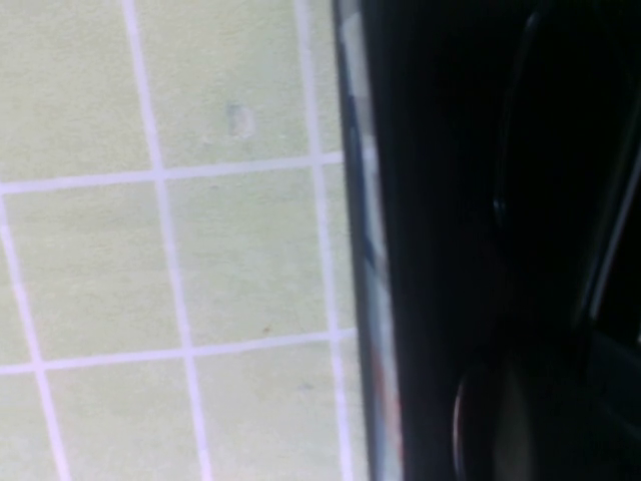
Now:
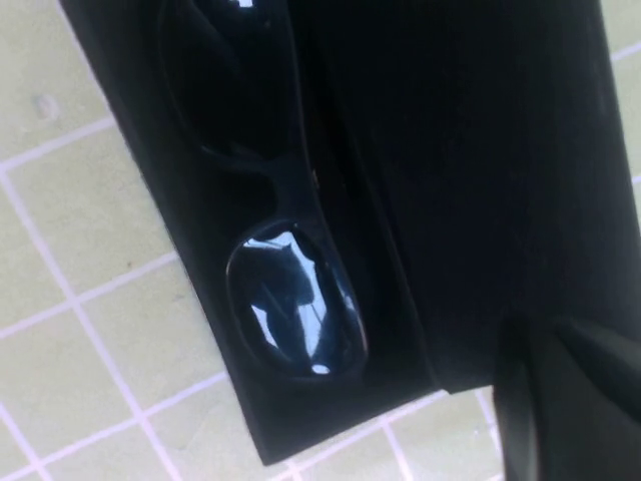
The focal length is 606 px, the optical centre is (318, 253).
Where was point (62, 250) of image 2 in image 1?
[197, 290]
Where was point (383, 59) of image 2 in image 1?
out of view
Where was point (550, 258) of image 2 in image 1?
out of view
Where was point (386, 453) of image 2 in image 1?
out of view
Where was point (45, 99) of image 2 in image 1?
[243, 112]
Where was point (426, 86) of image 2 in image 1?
out of view
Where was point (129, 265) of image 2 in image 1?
[265, 331]
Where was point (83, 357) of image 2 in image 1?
[174, 417]
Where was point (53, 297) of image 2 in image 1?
[167, 339]
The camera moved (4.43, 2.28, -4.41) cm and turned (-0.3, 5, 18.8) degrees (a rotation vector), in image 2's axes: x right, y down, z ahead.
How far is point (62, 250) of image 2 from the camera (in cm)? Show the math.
Same point in image 1: (197, 290)
Lens distortion: small
Corrected for the turn = (197, 290) rotated by (0.3, -5, -18.8) degrees = (160, 334)
Shift in x = 160 - 62 = 98 px
Pixels from centre = 160 - 318 = -158 px
Depth = (focal length * move right - pixels from centre * move ahead) / shift = (606 * 4.43 - (-158) * (-4.41)) / 98 = (2684.58 - 696.78) / 98 = 1987.8 / 98 = 20.3 cm
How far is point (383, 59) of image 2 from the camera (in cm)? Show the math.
Same point in image 1: out of view, so can't triangulate
Depth ≈ 19.9 cm
